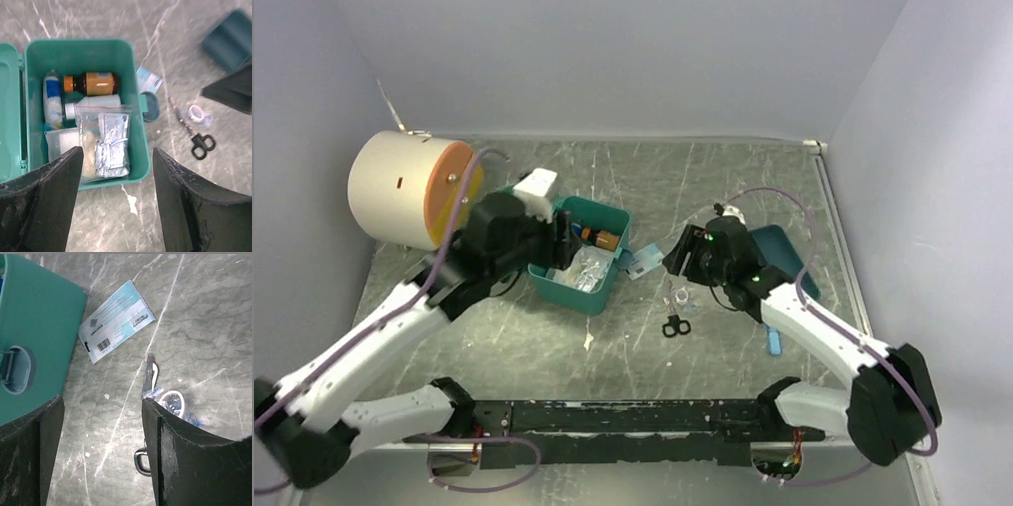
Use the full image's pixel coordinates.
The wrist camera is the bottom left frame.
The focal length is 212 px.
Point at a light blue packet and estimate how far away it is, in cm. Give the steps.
Pixel: (117, 328)
Edge pixels: (82, 343), (143, 298)
Apparent span = sqrt((143 - 82)^2 + (343 - 298)^2) = 76 px
Real span: about 10.1 cm
Distance = focal length * real span / apparent span = 212 * 10.1 / 76 = 28.2 cm
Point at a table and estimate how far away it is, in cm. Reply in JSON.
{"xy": [101, 455], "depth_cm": 29.5}
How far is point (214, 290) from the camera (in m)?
0.212
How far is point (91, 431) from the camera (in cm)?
30.0
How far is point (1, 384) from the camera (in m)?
0.216
